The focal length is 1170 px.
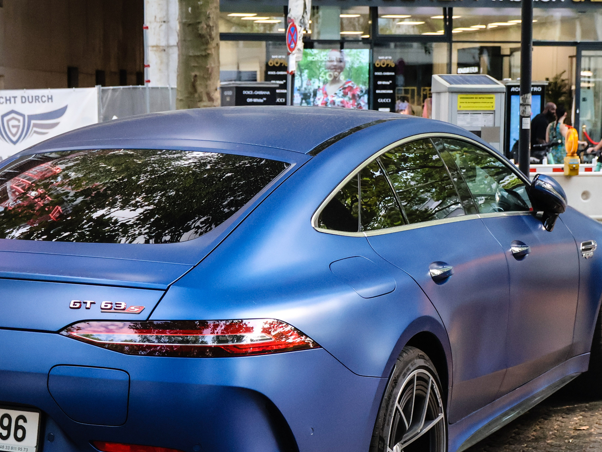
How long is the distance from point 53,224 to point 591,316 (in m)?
3.29

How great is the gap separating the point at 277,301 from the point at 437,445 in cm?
110

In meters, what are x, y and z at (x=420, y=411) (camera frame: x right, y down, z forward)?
(0.41, 0.64, 4.03)

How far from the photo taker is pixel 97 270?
3383 millimetres

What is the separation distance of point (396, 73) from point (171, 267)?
67.1 feet

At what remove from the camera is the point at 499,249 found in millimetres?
4853

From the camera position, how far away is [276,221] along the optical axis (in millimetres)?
3680

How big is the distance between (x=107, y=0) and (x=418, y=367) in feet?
107

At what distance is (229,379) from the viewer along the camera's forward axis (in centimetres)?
321

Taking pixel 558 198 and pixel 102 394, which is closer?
pixel 102 394

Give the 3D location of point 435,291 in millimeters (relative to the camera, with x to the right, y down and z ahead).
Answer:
(469, 231, 4134)

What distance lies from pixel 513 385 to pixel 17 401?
2.46 meters

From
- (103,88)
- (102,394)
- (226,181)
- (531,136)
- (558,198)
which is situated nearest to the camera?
(102,394)

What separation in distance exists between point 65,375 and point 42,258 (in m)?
0.44

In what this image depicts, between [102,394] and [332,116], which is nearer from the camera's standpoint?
[102,394]

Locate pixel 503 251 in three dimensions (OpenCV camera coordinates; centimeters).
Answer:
(83, 10, 489)

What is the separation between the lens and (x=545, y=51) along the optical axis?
24.5m

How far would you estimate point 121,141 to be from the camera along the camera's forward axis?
4381mm

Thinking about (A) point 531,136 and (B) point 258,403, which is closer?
(B) point 258,403

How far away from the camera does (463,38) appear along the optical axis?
942 inches

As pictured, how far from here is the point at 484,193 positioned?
5177 mm

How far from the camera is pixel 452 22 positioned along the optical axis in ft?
78.3

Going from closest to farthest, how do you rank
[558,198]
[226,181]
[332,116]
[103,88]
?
[226,181] → [332,116] → [558,198] → [103,88]
